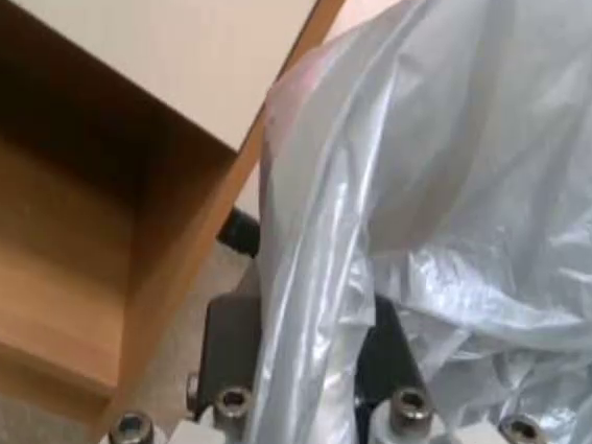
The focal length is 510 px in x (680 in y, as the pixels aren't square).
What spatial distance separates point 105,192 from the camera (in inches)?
21.44

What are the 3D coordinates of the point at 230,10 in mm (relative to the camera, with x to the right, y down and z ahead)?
(-36, -86, 286)

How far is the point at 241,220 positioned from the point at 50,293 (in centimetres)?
34.6

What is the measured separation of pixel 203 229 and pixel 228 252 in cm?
39.0

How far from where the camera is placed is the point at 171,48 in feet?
0.949

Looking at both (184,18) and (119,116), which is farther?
(119,116)

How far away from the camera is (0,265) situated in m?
0.410

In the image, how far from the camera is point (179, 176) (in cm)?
44.3

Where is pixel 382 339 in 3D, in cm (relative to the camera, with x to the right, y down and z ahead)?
(2.0, 2.1, 12.0)

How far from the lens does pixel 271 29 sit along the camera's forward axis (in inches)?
11.57

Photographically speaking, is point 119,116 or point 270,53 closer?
point 270,53

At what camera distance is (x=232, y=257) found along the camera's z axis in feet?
2.439

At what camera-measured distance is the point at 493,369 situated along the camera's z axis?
181mm

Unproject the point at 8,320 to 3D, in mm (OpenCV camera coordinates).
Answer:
(-230, 58, 387)

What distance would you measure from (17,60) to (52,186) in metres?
0.143

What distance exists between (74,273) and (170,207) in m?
0.109

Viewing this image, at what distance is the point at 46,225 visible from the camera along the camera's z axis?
466 mm

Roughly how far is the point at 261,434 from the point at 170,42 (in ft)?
0.755

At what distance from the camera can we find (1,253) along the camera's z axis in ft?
1.369
